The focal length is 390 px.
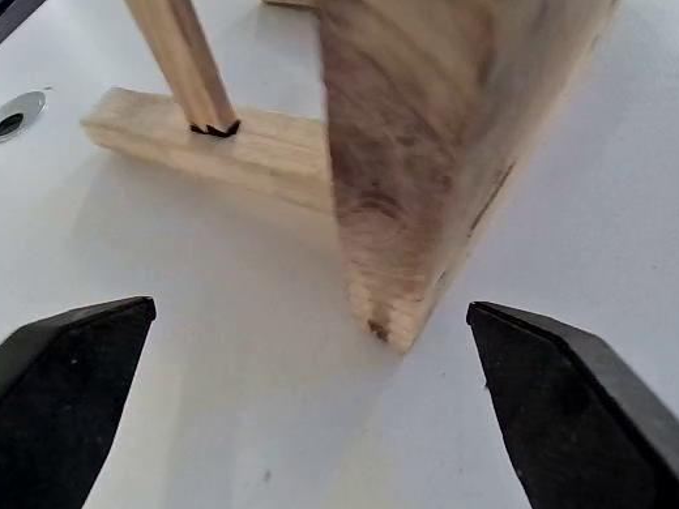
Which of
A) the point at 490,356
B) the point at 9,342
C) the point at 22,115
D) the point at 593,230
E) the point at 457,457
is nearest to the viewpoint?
the point at 9,342

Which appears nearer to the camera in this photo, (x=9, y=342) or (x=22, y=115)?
(x=9, y=342)

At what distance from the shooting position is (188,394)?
14.9 centimetres

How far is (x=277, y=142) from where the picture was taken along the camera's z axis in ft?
0.604

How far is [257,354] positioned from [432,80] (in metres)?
0.119

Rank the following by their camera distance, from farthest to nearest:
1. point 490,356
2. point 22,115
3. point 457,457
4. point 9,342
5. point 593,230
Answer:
point 22,115 > point 593,230 > point 457,457 > point 490,356 > point 9,342

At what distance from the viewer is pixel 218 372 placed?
0.498ft

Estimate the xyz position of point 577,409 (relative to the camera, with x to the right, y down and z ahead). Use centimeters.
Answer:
(3.6, 2.4, 6.1)

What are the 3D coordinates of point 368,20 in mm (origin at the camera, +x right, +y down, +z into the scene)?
(5, -37, 66)

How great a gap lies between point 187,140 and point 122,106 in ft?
0.229

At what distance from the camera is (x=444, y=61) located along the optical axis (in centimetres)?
6.5

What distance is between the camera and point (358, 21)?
0.219 feet

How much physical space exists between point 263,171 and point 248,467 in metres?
0.121

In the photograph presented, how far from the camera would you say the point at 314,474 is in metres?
0.126

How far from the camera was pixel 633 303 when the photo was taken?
143 millimetres

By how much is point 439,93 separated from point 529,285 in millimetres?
108

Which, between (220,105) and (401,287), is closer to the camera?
(401,287)

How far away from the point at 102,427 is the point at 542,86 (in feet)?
0.466

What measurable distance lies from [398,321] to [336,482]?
55mm

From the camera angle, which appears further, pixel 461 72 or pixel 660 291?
pixel 660 291

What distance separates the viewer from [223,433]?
13.9cm

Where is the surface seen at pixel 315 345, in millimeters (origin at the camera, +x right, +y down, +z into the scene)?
(-9, 35, 150)

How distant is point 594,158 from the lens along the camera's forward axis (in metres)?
0.183
